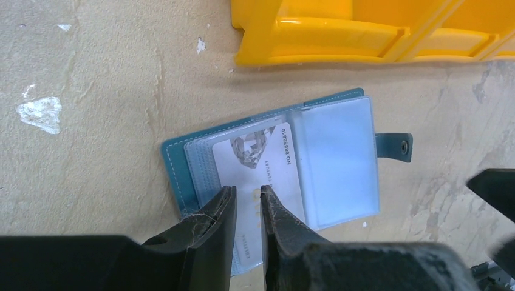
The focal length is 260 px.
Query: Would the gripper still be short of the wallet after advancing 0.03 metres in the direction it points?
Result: yes
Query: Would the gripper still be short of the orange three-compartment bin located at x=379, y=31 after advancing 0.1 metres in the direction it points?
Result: no
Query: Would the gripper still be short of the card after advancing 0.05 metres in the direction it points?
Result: no
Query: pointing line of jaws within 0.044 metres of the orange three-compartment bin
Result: no
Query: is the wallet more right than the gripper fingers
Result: yes
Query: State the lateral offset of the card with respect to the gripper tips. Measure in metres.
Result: The left-right offset of the card with respect to the end effector is 0.004 metres right.
